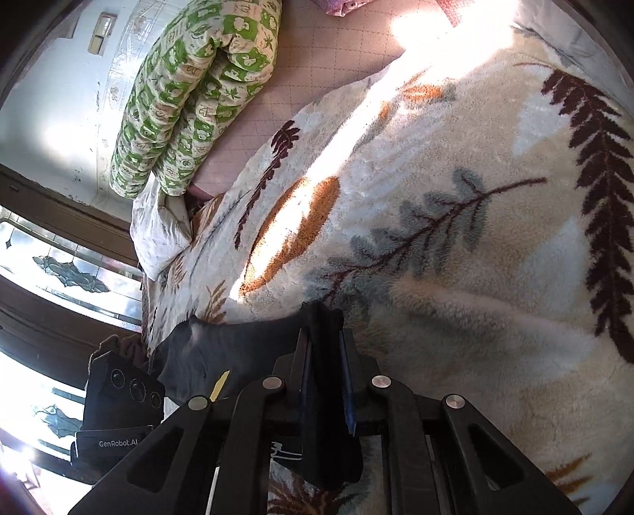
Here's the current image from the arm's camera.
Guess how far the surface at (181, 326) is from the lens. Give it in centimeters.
34.0 cm

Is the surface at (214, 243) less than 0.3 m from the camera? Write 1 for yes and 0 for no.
0

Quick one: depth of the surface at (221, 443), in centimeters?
6.1 cm

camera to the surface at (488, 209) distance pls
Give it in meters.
0.108 m

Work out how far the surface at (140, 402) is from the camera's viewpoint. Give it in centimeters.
15.1 cm

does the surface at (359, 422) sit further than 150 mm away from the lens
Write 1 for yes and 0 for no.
0

